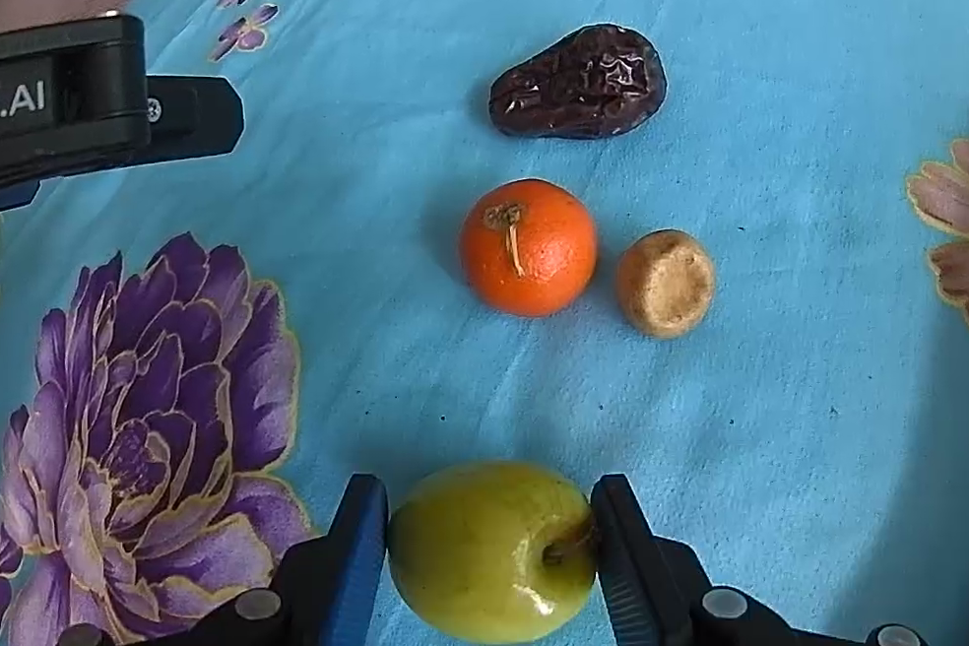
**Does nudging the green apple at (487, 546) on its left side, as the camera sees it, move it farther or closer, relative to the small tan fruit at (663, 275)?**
Closer

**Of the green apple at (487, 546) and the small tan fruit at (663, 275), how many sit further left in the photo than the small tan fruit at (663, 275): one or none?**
One

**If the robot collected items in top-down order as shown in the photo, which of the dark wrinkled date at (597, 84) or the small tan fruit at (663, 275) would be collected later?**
The small tan fruit

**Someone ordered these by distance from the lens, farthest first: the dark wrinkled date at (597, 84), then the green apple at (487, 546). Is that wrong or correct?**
Correct

